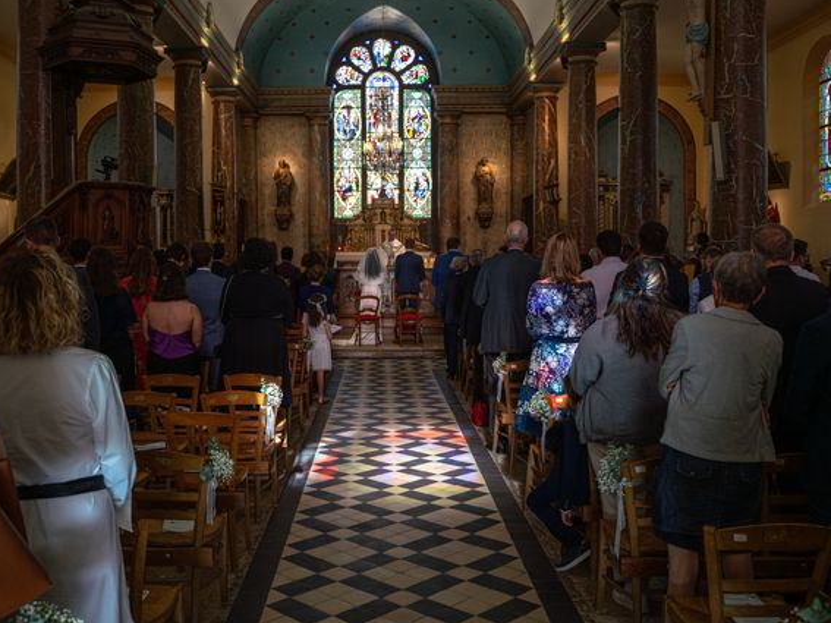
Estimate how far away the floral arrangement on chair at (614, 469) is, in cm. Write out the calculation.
Opposite edges: (621, 443), (605, 493)
Real size ~ 24.9 cm
Size in the image = sqrt((621 - 605)**2 + (493 - 443)**2) = 52 px
Focal length ~ 910 px
Distance = focal length * real size / size in the image = 910 * 24.9 / 52 = 435.8 cm
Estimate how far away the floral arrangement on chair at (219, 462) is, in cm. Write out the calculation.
Opposite edges: (217, 438), (217, 486)
Real size ~ 23.3 cm
Size in the image = 486 - 438 = 48 px
Distance = focal length * real size / size in the image = 910 * 23.3 / 48 = 441.7 cm
